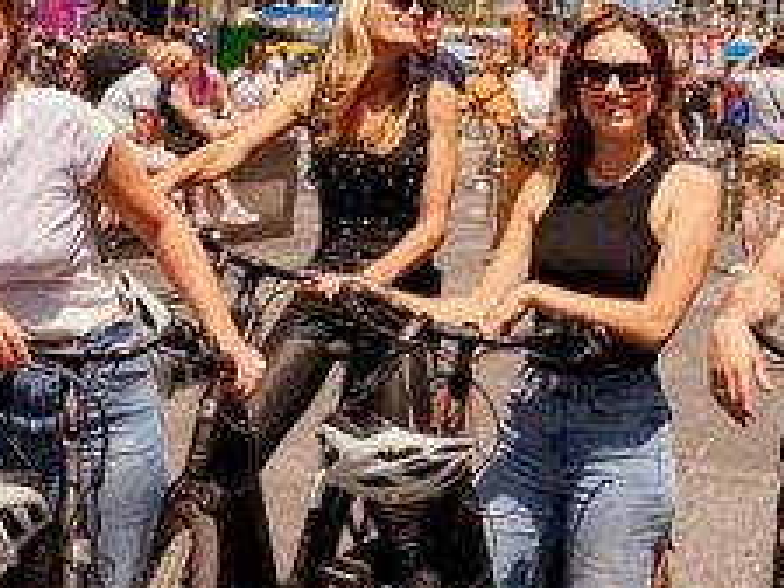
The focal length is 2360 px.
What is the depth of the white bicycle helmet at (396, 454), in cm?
441.0
